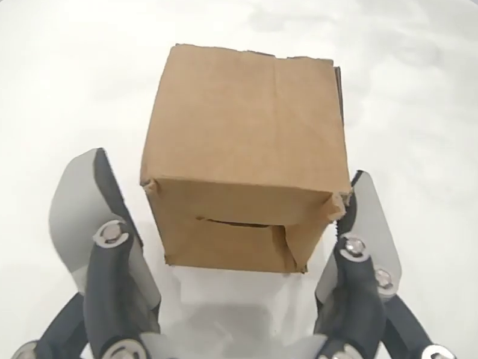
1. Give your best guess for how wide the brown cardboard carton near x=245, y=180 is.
0.07 meters wide.
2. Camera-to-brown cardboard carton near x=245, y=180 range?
Around 0.10 meters.
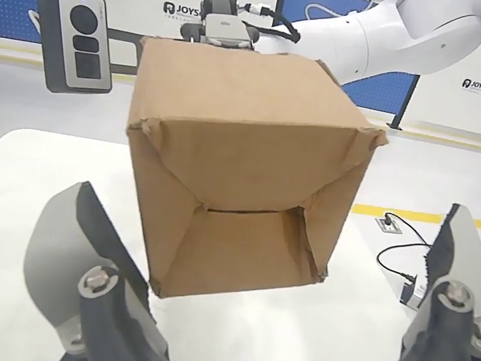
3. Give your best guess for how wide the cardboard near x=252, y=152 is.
0.08 meters wide.
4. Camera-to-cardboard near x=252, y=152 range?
Around 0.11 meters.
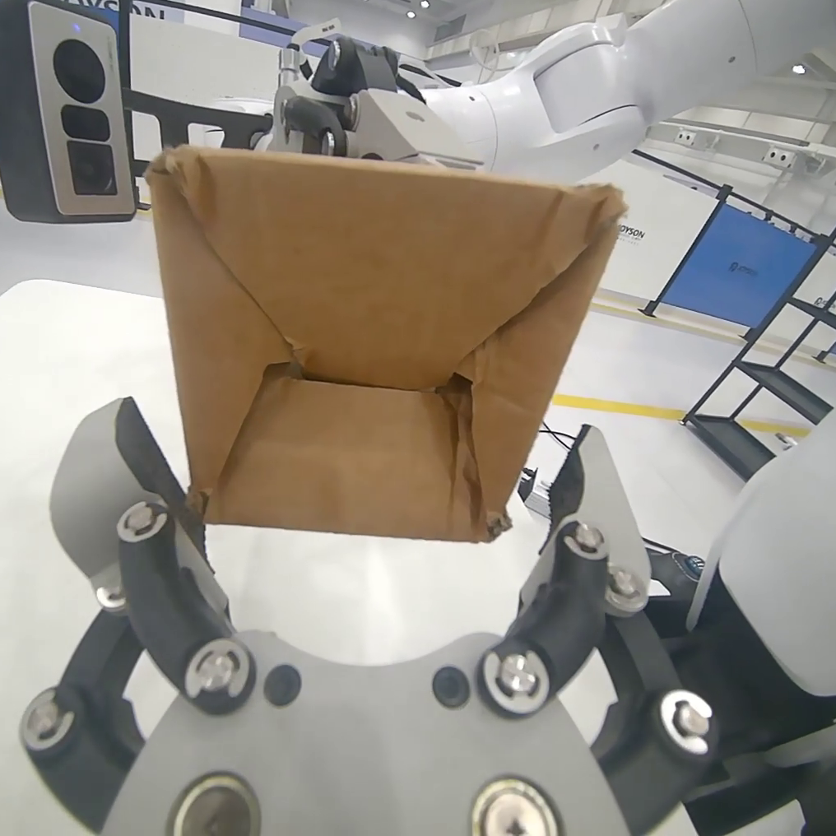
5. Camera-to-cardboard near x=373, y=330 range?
Around 0.08 meters.
